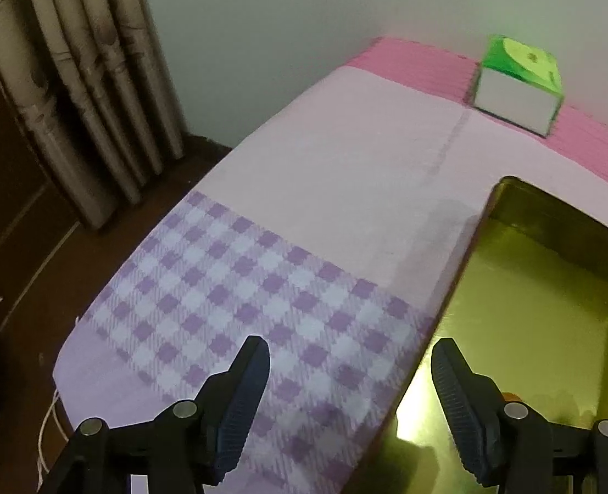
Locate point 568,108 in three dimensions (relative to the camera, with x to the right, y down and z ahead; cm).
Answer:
(35.0, -19.5, 32.4)

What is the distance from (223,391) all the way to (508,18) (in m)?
0.49

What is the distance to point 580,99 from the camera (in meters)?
0.31

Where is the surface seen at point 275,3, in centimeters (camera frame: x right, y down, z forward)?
(-6.7, -44.0, 49.4)

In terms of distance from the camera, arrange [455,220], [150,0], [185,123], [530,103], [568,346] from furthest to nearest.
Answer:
1. [185,123]
2. [150,0]
3. [530,103]
4. [455,220]
5. [568,346]

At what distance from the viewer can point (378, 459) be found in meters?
0.15

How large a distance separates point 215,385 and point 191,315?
13.3 cm

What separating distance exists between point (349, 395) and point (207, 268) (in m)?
0.13

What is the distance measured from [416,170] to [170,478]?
0.27 m

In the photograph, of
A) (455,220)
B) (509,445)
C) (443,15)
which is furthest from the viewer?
(443,15)

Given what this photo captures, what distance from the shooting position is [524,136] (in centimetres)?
29.1

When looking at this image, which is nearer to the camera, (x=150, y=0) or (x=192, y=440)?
(x=192, y=440)

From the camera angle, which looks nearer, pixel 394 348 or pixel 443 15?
pixel 394 348

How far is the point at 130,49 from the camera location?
703mm

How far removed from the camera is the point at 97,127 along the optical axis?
73.0cm

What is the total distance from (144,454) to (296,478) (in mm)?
121

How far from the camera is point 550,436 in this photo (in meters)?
0.05

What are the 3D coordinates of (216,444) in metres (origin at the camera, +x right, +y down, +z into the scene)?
(-0.022, 0.046, 0.068)

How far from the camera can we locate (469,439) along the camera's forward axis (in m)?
0.07

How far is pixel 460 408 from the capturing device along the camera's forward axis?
0.260 feet

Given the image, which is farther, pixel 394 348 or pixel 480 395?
pixel 394 348

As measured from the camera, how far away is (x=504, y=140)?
287 millimetres

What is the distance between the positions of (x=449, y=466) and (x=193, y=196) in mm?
266
